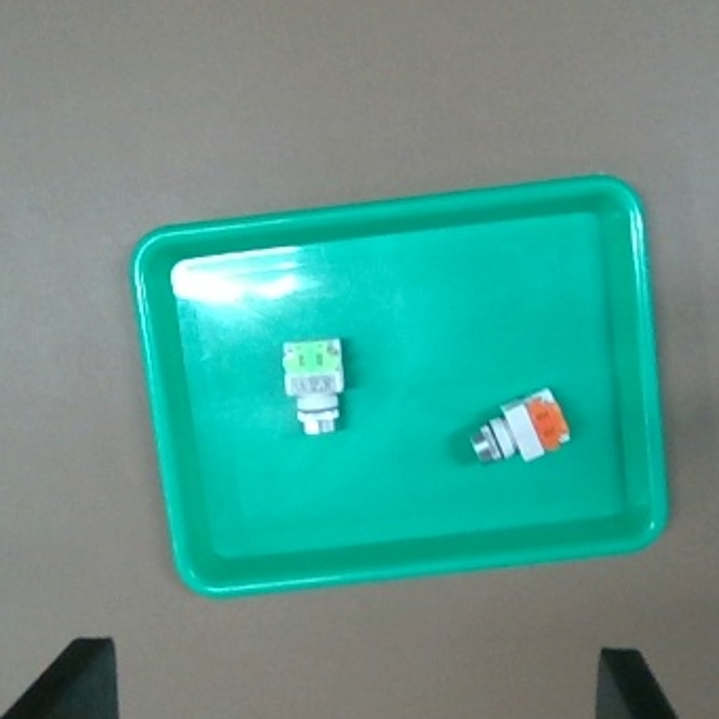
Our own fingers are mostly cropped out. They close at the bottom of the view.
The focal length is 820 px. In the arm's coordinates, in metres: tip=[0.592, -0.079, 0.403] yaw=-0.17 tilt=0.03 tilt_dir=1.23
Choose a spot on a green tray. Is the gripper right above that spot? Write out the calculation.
Green tray: at (467, 302)
Spot straight below the gripper: (393, 439)
Offset right in the picture ≈ 0.053 m
Offset up in the picture ≈ 0.094 m
Picture right, in the arm's axes = (cos(yaw), sin(yaw)) = (cos(-0.17), sin(-0.17)) = (0.986, -0.169)
Picture up, in the arm's axes = (-sin(yaw), cos(yaw)) = (0.169, 0.986)
Move = offset right × picture right + offset up × picture up = 0.053 × (0.986, -0.169) + 0.094 × (0.169, 0.986) = (0.068, 0.084) m
New position = tip + move = (0.592, -0.079) + (0.068, 0.084) = (0.660, 0.005) m
Length of the move = √(0.068² + 0.084²) = 0.108 m
Lined up (within 0.02 m)? 0.108 ≥ 0.02, so no
